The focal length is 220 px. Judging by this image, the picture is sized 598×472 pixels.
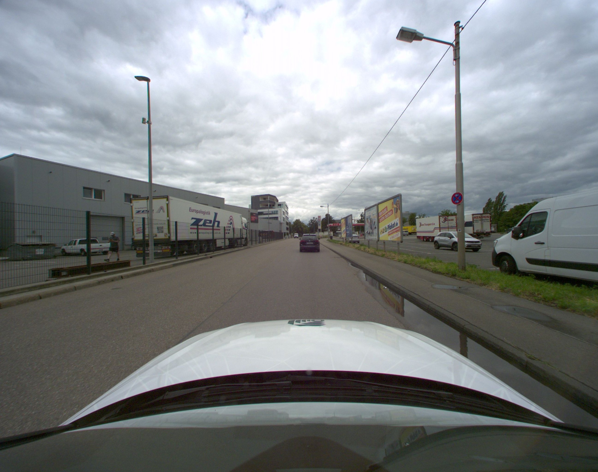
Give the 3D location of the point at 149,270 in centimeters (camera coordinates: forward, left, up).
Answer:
(948, 649, -149)

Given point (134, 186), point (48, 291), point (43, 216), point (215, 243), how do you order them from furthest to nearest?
point (134, 186), point (43, 216), point (215, 243), point (48, 291)

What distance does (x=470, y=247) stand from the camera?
16.9 meters

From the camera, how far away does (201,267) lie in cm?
1091

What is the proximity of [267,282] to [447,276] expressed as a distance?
5.70 meters

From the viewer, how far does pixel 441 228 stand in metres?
32.9

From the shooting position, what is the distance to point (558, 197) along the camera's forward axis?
6063 millimetres

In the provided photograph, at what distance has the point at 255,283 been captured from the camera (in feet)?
23.5

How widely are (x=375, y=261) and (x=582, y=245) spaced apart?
6501 mm

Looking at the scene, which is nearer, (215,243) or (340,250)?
(215,243)

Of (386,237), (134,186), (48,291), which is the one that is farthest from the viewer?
(134,186)

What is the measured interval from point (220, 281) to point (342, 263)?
644 cm

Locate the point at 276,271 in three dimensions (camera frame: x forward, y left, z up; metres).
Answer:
(9.23, 1.12, -1.51)

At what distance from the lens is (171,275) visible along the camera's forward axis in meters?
8.79

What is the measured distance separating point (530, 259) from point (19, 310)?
42.1 ft

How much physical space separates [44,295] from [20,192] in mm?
27008

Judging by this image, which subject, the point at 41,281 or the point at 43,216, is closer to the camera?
the point at 41,281

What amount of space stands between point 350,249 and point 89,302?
17.3m

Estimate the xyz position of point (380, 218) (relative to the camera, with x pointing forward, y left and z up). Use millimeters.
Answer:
(15863, -5495, 1141)

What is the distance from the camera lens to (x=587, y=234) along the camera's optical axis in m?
5.28

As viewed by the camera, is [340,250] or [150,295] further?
[340,250]

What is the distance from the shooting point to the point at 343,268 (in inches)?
396

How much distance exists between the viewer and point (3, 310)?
4.69 meters
